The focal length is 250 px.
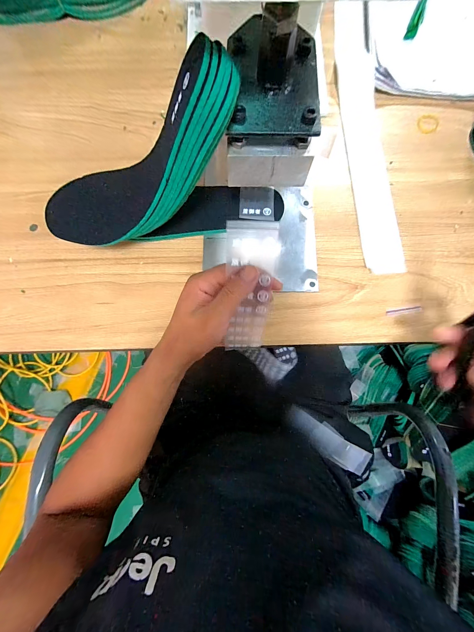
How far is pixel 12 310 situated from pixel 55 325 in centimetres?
5.5

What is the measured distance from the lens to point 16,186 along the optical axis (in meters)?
0.33

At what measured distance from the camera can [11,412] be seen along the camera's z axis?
1043 mm

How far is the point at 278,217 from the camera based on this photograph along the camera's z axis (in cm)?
31.9

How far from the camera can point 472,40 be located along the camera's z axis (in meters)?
0.38

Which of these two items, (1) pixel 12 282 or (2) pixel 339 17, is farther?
(2) pixel 339 17

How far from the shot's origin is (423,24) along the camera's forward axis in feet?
1.27

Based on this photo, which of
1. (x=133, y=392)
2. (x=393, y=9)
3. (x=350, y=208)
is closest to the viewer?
(x=133, y=392)

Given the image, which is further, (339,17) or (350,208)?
(339,17)

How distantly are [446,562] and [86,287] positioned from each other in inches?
22.87

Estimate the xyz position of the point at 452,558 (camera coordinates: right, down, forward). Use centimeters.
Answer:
(27.7, 31.3, 31.9)

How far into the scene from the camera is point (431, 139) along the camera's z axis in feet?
1.15

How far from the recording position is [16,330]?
299mm

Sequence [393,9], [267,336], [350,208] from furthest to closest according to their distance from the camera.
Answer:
[393,9], [350,208], [267,336]

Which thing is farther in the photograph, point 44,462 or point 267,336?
point 44,462

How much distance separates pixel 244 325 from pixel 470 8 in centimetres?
62.8

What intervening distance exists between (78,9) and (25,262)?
16.20 inches

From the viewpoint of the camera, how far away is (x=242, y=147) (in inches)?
8.75

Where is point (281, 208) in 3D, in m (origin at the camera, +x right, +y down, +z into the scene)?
(0.057, -0.139, 0.322)

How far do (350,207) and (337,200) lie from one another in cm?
1.9

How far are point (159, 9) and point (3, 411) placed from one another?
136.2 centimetres

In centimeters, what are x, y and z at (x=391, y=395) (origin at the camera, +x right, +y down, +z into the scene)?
(50.0, 25.7, 80.5)

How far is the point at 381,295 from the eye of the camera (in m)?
0.31
